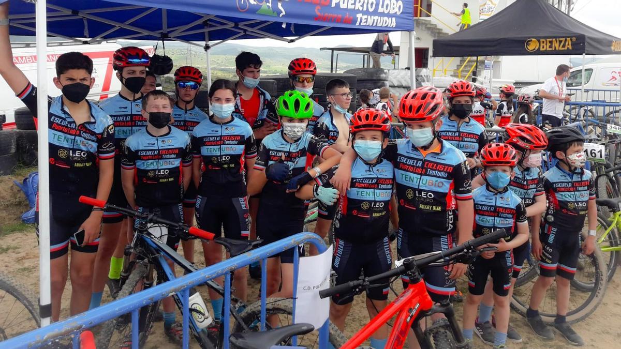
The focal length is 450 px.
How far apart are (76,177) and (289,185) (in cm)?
175

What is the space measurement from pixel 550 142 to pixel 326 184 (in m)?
2.49

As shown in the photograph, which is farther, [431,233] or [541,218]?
[541,218]

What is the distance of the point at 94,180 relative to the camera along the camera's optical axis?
3816mm

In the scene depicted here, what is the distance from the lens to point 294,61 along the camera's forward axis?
541 centimetres

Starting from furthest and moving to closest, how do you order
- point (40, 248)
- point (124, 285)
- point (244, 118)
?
point (244, 118) > point (124, 285) > point (40, 248)

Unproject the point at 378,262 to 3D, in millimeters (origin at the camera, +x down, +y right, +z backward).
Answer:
(715, 550, -3645)

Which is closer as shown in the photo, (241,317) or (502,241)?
(241,317)

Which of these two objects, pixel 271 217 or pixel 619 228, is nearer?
pixel 271 217

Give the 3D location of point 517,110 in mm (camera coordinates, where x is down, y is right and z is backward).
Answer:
(-1326, 4306, -9391)

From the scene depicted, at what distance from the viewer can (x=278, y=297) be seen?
3.27m

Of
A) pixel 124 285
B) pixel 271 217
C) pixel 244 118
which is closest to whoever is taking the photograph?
pixel 124 285

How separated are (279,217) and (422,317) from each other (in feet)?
5.48

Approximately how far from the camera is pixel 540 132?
4.30 metres

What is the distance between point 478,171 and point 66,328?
5.10 m

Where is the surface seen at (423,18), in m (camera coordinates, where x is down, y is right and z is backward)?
(-8.86, 6.43, -25.64)

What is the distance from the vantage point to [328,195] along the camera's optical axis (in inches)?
137

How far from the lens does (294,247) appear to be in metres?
2.81

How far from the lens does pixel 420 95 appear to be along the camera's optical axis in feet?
11.7

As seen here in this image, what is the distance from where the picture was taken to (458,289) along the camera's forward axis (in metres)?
5.55

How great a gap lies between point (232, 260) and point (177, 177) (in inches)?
83.2

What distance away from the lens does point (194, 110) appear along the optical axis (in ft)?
16.6

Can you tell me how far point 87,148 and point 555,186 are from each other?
4394 mm
